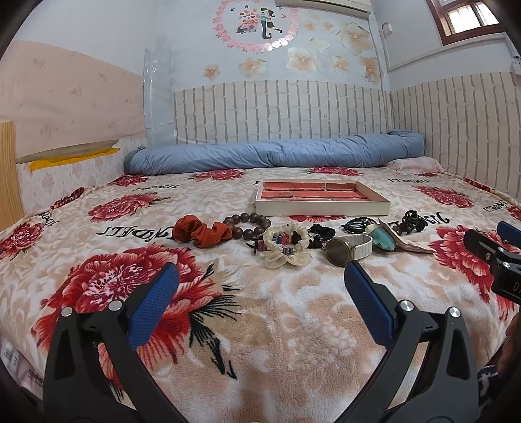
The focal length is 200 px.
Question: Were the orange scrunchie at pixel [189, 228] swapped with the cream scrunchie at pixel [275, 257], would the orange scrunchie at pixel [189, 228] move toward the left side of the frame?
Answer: no

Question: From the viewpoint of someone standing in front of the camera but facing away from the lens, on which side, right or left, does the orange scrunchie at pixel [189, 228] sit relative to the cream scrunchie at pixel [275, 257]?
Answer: left

